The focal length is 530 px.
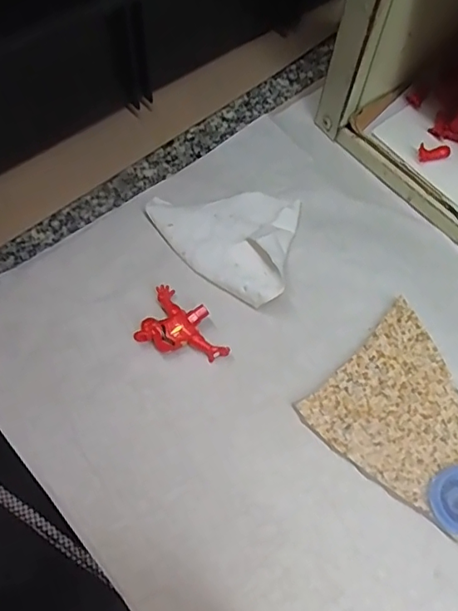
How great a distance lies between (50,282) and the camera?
28.5cm

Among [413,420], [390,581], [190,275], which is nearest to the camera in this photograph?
[390,581]

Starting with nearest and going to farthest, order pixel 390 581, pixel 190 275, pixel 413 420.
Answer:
pixel 390 581
pixel 413 420
pixel 190 275

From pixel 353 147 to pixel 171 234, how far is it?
0.13 meters

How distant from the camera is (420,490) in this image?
245mm

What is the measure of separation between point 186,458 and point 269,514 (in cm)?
4.7

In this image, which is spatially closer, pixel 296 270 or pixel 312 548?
pixel 312 548

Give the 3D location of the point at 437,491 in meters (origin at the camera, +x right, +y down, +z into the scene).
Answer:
(0.096, 0.086, 0.242)

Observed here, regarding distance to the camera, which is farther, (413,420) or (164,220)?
(164,220)

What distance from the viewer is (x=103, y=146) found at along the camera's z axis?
0.33m

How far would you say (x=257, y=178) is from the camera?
0.31 meters

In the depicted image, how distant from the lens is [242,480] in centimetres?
25.2

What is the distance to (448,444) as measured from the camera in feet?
0.84

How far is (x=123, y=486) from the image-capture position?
248 millimetres

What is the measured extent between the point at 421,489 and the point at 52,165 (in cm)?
26.8

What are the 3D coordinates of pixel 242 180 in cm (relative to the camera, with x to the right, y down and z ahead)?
(0.8, -7.4, 31.3)

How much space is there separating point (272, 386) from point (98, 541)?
0.11m

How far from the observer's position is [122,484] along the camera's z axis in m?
0.25

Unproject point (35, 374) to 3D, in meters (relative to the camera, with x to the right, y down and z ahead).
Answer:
(-0.097, 0.034, 0.266)

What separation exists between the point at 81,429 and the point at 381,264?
0.604ft

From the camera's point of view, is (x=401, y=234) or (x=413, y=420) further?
(x=401, y=234)

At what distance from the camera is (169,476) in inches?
9.87

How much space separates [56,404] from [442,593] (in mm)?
198
